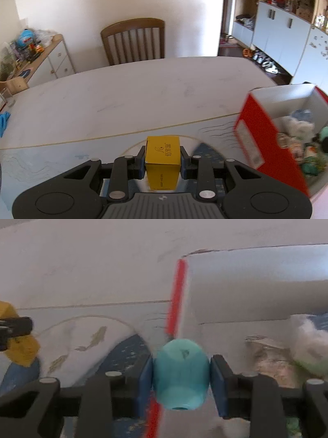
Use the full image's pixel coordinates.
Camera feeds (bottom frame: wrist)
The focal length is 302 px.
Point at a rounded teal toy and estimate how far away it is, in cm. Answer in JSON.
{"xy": [180, 375], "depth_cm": 12.1}
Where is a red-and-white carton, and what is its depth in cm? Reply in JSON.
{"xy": [311, 266], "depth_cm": 29.2}
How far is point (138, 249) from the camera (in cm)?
52.0
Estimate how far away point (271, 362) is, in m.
0.27
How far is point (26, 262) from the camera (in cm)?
58.4
